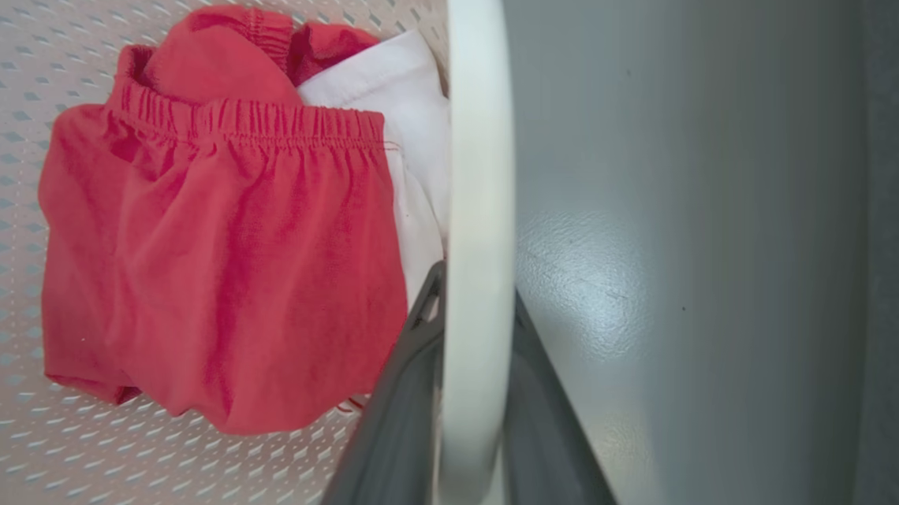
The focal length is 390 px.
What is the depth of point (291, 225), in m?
0.146
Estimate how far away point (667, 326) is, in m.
0.192
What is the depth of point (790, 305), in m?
0.181
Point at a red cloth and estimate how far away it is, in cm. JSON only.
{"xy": [216, 258], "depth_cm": 13.9}
